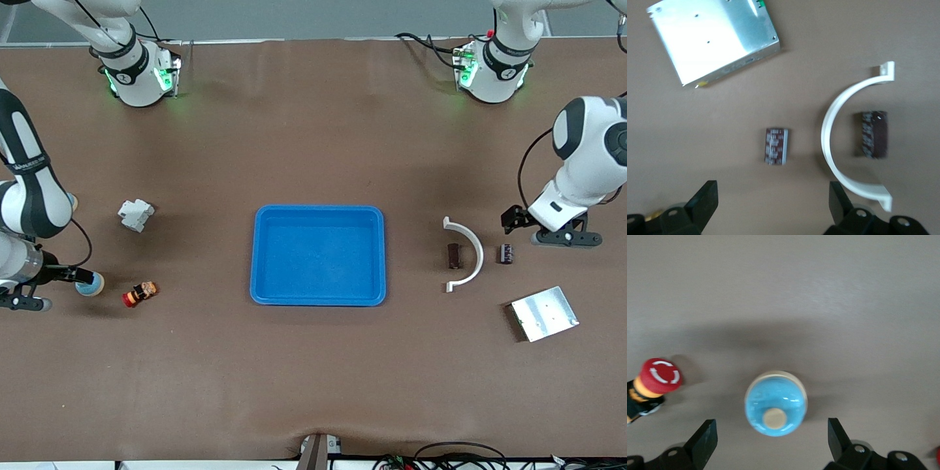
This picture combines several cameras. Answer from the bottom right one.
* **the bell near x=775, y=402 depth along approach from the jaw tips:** 1.1cm.
